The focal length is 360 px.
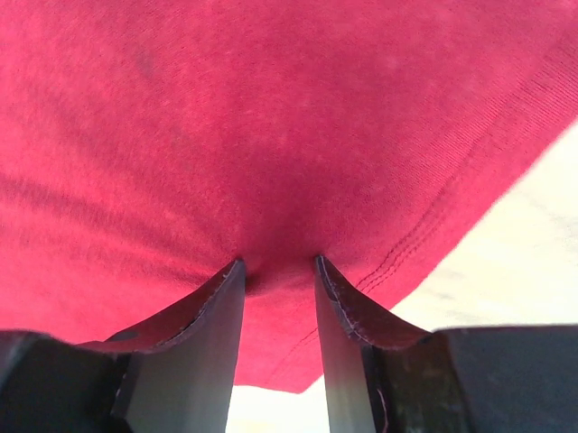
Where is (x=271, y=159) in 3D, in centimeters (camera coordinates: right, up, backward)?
(-0.7, 2.1, -12.6)

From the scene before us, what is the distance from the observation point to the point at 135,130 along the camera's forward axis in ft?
0.392

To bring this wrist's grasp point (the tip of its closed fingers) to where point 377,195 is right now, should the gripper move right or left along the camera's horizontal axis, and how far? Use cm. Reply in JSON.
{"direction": "right", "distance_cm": 3.9}

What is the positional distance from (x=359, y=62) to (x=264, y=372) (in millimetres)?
180

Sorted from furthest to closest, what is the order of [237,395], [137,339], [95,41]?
[237,395]
[95,41]
[137,339]

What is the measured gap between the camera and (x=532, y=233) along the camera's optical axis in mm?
153

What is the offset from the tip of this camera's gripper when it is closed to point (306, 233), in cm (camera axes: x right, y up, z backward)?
(1.2, 1.3, 0.3)

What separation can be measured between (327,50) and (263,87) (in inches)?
0.87

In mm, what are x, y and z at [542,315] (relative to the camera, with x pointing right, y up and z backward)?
(139, -53, -196)

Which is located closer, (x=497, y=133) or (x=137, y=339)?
(x=137, y=339)

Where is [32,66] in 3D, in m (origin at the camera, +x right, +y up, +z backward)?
(-0.078, 0.046, -0.106)

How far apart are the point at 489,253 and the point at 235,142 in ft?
0.397

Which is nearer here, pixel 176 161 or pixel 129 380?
pixel 129 380

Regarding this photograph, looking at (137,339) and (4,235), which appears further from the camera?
(4,235)

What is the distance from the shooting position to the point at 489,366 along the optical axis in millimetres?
31

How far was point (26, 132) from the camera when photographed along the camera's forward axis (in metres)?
0.118

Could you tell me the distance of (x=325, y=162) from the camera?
0.422ft

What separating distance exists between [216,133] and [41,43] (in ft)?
0.181

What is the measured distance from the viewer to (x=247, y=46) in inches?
4.11

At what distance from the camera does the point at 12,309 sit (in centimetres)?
17.0

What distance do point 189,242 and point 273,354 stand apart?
9.2 centimetres

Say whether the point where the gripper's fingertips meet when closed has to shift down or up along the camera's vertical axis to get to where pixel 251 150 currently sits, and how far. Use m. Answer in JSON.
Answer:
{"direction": "up", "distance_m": 0.043}

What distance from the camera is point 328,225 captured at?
0.145 metres

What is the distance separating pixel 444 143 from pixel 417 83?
26 mm

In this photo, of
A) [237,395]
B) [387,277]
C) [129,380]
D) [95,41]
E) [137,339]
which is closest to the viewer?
[129,380]

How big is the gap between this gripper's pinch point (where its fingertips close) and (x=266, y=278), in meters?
0.016

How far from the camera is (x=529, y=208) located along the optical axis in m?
0.144
